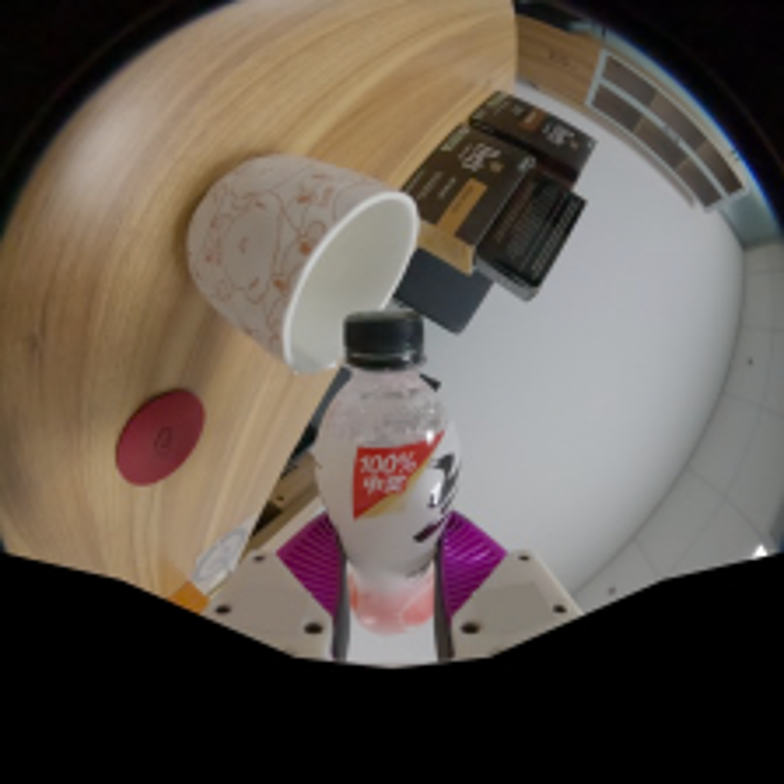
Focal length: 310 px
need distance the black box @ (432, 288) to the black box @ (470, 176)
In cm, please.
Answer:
98.8
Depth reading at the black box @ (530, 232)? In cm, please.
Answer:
24.4
